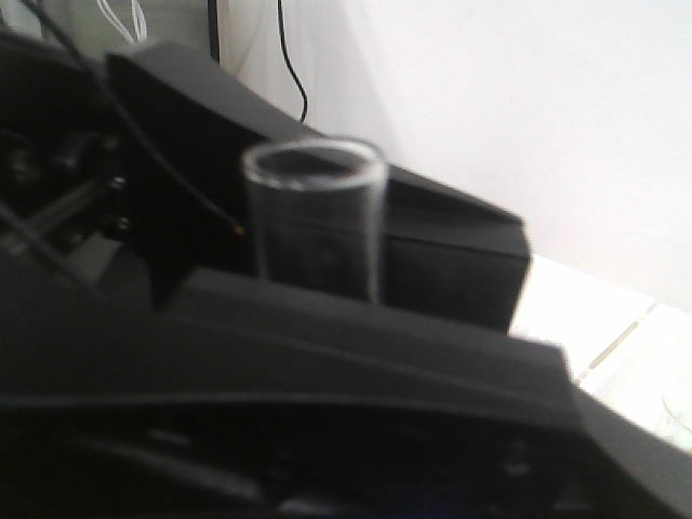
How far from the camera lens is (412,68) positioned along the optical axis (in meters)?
0.79

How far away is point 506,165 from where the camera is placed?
28.43 inches

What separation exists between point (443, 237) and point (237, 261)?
54 millimetres

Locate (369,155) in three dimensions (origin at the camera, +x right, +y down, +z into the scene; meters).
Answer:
(0.004, -0.017, 0.100)

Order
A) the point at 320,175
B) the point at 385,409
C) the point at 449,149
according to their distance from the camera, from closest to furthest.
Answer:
the point at 385,409 < the point at 320,175 < the point at 449,149

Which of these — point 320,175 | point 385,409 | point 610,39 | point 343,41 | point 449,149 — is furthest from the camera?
point 343,41

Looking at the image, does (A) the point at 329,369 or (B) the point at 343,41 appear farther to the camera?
(B) the point at 343,41

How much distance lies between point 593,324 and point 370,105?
471mm

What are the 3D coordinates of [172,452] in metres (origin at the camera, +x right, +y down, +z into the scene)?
(-0.021, 0.025, 0.064)

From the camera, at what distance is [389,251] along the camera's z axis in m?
0.10

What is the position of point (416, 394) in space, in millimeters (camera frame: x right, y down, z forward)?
(8, 17, 62)

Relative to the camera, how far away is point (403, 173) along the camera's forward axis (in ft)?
0.39

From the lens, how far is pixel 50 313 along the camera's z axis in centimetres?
6.3

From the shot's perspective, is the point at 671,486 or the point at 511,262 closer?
the point at 671,486

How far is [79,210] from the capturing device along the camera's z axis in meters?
0.12

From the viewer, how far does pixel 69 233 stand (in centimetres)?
11.8

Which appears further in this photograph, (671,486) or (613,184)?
(613,184)

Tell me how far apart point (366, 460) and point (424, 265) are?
47mm

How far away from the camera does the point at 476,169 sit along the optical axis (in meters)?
0.76

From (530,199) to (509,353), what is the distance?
68.0 centimetres

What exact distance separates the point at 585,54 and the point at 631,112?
0.279ft

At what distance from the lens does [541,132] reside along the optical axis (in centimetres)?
67.8

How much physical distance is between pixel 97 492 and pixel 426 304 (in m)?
0.07
